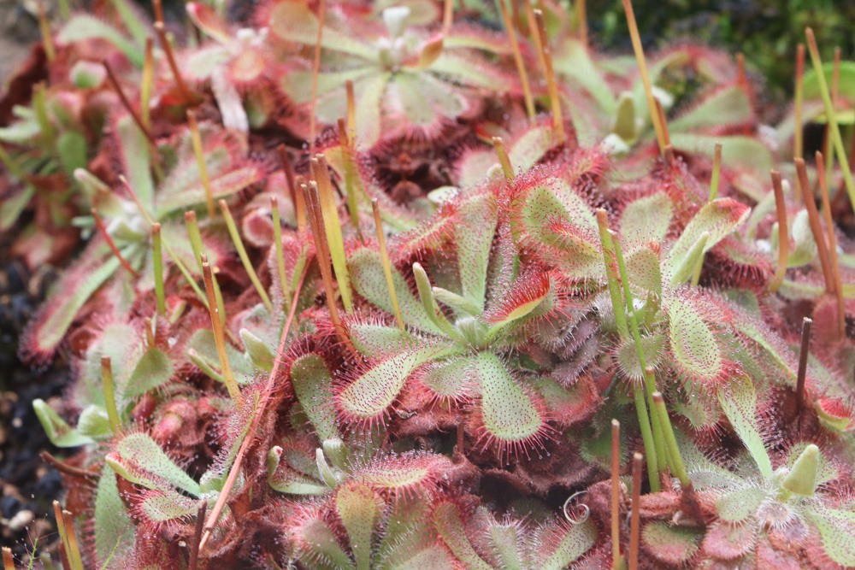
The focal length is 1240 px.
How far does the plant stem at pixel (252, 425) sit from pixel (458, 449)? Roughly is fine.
4 cm
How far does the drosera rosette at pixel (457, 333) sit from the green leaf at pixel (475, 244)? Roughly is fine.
2 cm
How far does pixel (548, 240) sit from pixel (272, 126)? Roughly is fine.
11 cm
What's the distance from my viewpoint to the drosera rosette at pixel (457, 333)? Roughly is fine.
25 cm
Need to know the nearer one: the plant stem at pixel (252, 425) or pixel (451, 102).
the plant stem at pixel (252, 425)
